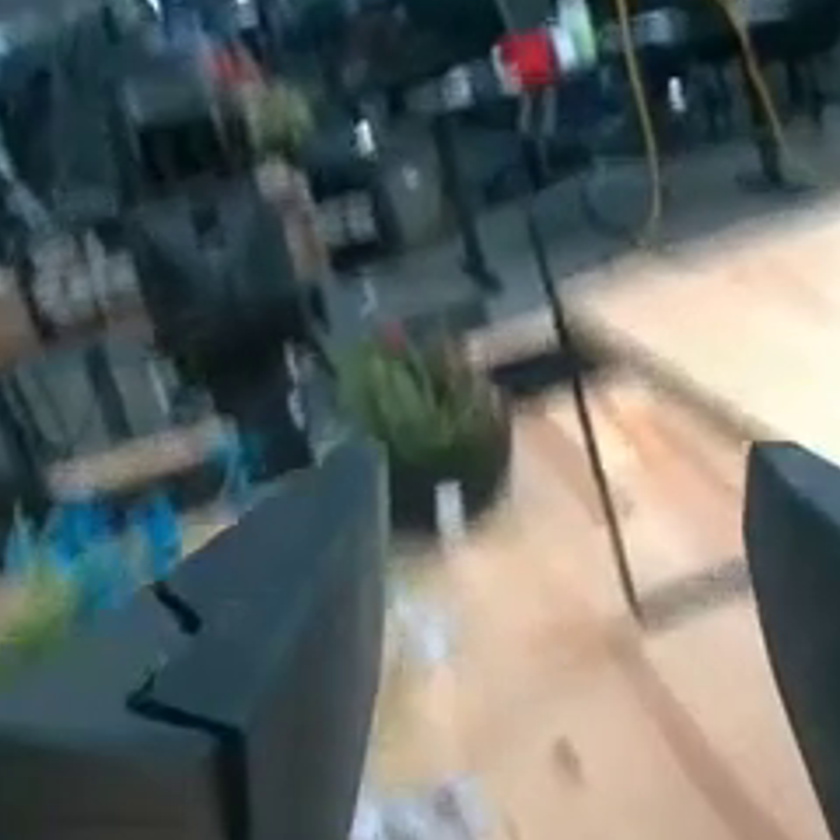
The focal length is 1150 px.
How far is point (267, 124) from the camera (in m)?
0.600
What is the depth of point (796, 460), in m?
0.100
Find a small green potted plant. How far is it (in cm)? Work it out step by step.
Position in the image: (414, 397)
Edges: (389, 329), (471, 515)
Size in the image = sqrt((471 - 389)^2 + (515 - 329)^2) = 203 px
Physical size: about 10.8 cm
Distance from the camera = focal length * physical size / size in the image = 1150 * 10.8 / 203 = 61.2 cm
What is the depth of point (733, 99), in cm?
443.8
